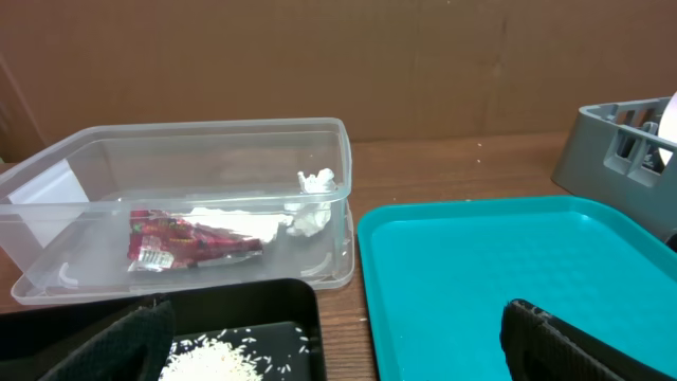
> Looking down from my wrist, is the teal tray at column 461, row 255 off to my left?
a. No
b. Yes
a
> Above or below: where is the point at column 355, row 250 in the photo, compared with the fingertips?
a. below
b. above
b
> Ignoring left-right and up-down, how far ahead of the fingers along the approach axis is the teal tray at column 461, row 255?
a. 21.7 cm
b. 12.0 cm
a
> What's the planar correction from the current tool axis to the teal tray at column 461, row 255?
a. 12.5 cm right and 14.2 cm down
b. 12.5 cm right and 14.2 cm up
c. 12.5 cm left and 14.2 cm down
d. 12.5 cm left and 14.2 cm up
a
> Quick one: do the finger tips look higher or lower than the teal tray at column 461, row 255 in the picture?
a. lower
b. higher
a
